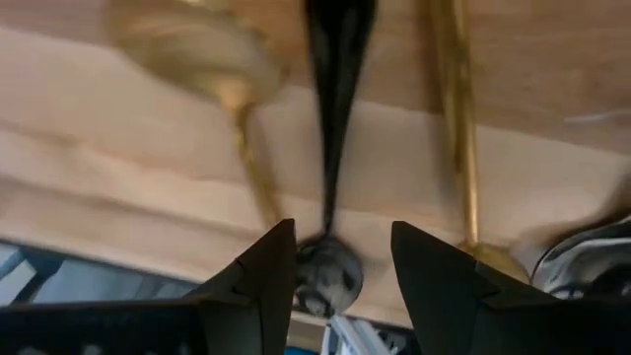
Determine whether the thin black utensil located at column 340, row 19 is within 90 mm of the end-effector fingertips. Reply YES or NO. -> YES
